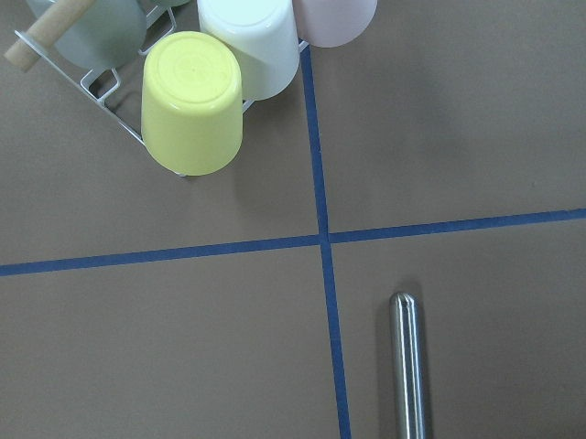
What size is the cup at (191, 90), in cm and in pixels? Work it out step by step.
True size: about 9.7 cm
Endpoints: (191, 32), (191, 175)
Size in pixels = 175 - 32 = 143 px
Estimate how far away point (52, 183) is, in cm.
40.3
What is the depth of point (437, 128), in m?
0.41
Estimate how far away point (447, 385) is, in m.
0.39
